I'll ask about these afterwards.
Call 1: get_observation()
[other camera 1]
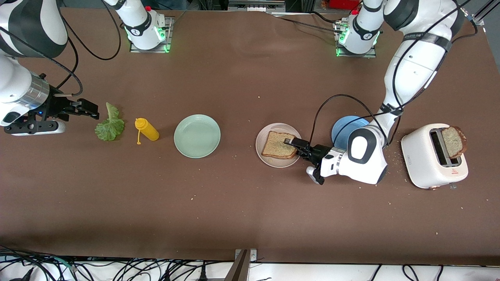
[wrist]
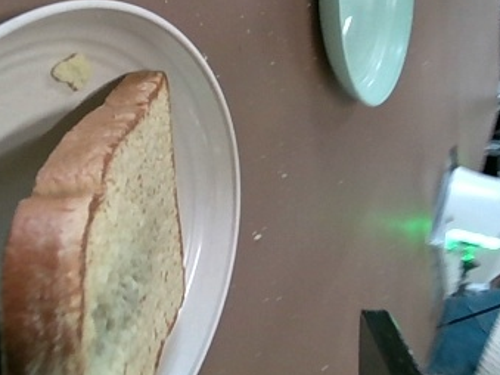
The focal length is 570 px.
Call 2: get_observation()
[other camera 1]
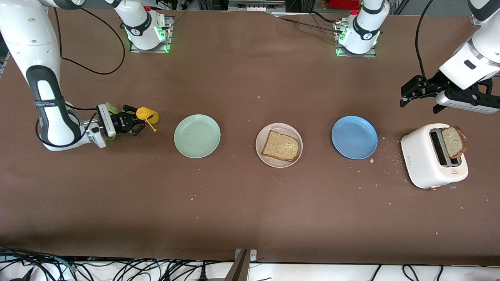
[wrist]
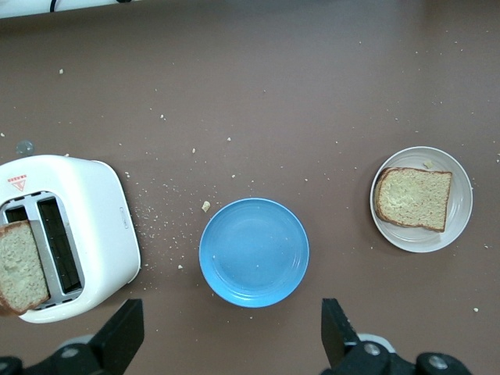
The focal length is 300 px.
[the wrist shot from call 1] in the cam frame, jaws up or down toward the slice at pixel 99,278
In image space, the end effector points at the slice at pixel 99,278 after moving up.
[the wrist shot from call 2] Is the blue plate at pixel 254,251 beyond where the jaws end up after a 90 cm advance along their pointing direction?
nope
